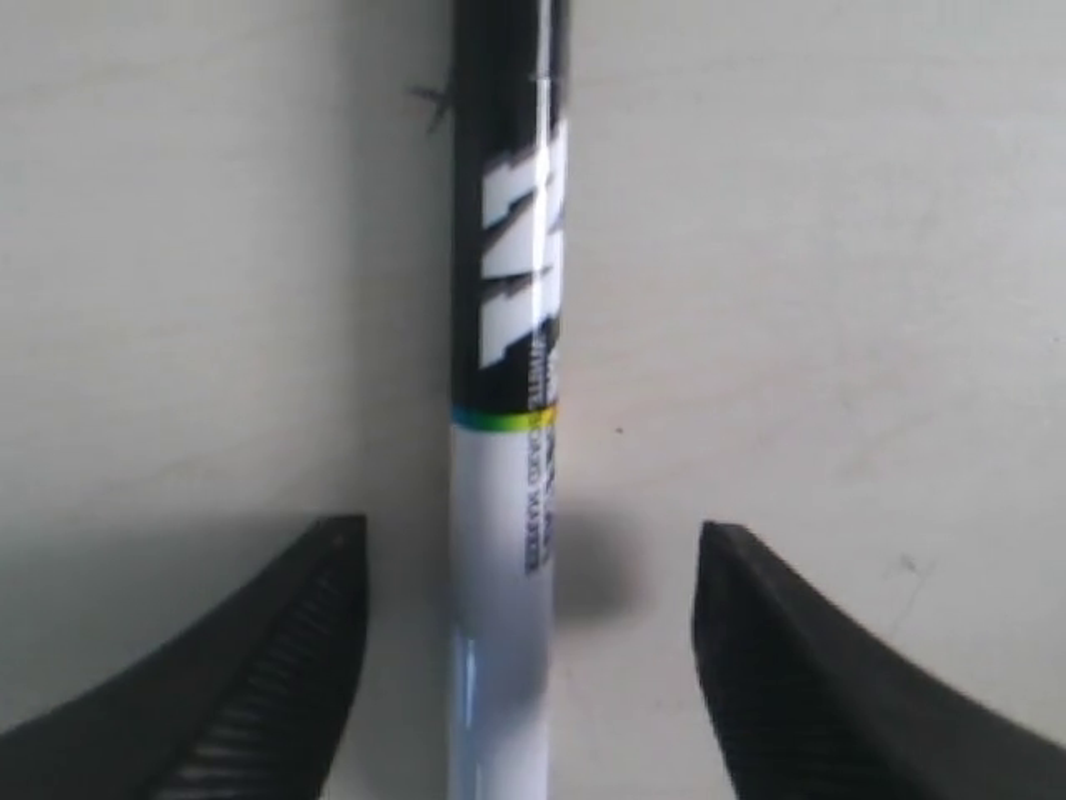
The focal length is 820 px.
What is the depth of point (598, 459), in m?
0.12
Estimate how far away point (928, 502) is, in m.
0.13
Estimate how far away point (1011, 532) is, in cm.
13.3
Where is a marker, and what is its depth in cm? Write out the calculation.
Location: (508, 90)
Opposite edges: (452, 399), (555, 400)
Size in the image = sqrt((555 - 452)^2 + (400 - 399)^2) = 103 px
True size: about 1.3 cm
Depth = focal length * true size / size in the image = 820 * 1.3 / 103 = 10.3 cm
